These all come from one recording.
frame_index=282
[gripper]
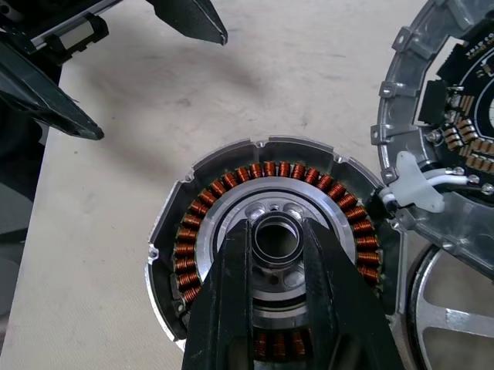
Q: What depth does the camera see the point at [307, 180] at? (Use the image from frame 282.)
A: 0.119 m
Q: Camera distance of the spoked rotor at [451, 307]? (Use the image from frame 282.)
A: 0.110 m
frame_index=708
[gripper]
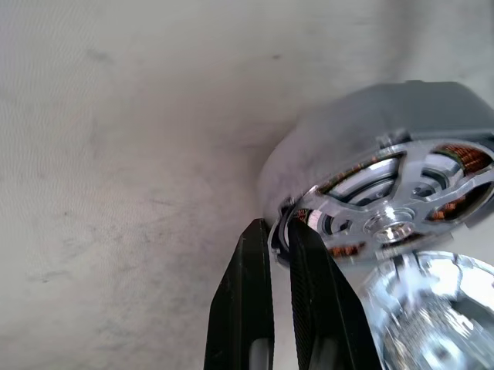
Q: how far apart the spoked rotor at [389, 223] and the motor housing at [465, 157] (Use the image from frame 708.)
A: 0.029 m
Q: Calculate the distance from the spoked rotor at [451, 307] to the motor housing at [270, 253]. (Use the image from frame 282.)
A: 0.072 m
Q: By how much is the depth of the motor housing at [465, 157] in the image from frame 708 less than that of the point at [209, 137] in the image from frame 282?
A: 0.086 m
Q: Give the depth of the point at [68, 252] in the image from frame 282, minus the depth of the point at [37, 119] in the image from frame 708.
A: 0.043 m
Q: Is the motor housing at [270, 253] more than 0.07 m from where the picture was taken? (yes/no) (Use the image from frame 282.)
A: yes
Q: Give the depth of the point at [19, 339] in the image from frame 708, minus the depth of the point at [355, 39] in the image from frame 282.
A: -0.085 m
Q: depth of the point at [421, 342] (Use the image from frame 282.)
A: 0.105 m
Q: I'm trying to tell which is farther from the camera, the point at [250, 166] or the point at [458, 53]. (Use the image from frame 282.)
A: the point at [250, 166]
